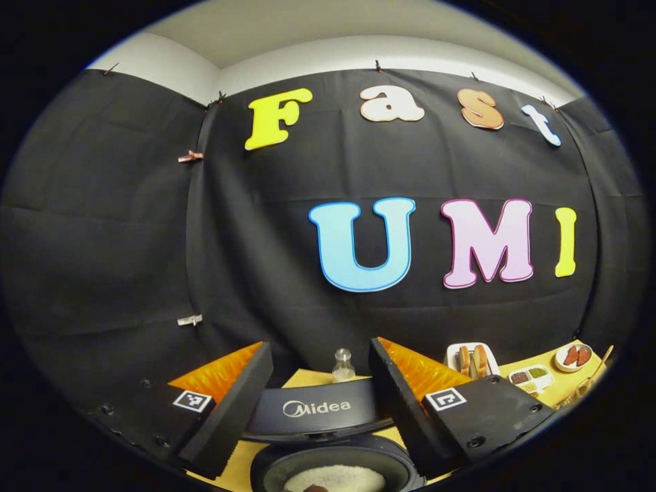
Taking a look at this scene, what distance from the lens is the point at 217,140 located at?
0.810 meters

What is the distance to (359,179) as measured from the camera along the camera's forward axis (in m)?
0.676

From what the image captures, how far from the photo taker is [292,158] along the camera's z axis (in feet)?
2.406

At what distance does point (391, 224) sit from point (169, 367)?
97.3 cm

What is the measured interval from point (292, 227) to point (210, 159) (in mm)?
546

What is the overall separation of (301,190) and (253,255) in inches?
11.92

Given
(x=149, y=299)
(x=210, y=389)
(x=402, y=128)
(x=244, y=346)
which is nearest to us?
(x=210, y=389)

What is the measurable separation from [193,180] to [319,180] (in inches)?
21.78

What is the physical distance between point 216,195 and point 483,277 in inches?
40.72

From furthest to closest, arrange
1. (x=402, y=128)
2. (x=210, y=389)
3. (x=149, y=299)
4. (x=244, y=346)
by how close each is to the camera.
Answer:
(x=244, y=346) > (x=402, y=128) > (x=149, y=299) > (x=210, y=389)

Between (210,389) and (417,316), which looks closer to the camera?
(210,389)

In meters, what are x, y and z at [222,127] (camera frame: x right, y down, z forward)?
(-0.499, -0.649, 0.810)

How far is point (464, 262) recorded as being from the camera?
592mm

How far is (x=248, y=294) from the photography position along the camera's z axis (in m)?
0.733

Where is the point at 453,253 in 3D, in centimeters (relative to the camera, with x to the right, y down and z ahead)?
(39.2, 2.7, 60.2)

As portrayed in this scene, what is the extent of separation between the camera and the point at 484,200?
0.569 meters

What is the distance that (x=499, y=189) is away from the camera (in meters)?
0.548

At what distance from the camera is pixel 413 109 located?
2.012 feet

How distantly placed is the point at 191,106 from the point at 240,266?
953mm

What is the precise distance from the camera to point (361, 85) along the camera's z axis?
672mm

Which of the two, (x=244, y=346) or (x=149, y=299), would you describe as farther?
(x=244, y=346)

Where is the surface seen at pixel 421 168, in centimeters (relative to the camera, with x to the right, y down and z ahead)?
(30.7, -28.8, 62.8)
